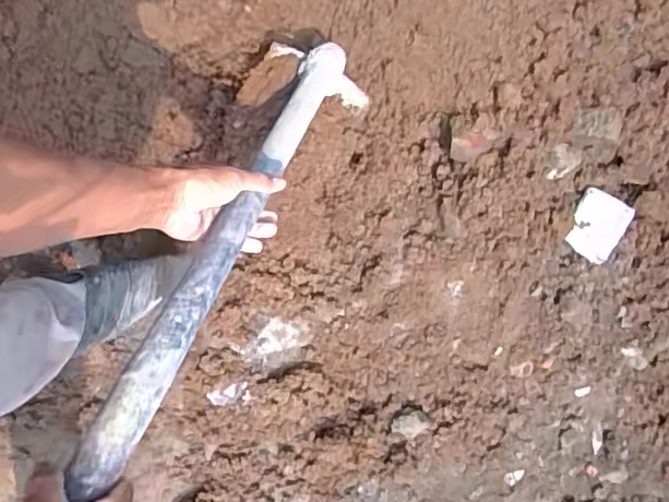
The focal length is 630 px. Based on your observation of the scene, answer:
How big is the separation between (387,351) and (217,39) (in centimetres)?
65.0

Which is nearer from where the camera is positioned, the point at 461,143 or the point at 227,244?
the point at 227,244

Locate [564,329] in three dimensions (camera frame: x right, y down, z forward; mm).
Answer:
(424, 144, 1162)

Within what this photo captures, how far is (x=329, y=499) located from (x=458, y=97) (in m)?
0.801

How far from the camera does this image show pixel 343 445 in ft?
3.970

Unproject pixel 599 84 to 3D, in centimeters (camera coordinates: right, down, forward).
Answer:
(45.9, -28.8, 109.1)

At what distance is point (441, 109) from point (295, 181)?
14.07 inches

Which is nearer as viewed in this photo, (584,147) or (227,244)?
(227,244)

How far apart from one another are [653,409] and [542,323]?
32.5 centimetres

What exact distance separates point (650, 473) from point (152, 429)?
0.994 meters

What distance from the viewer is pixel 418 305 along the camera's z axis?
1.184m

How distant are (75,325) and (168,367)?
0.964 feet

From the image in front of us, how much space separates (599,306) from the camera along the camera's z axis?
3.843 feet

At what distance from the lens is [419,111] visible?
3.808 ft

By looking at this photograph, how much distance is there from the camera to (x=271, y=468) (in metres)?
1.209

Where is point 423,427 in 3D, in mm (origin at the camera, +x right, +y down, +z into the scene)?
(177, 348, 1245)

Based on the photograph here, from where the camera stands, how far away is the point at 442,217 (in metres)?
1.135

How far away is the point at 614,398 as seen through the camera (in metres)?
1.244

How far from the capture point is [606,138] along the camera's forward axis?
107.0 cm

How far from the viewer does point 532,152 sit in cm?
107.9
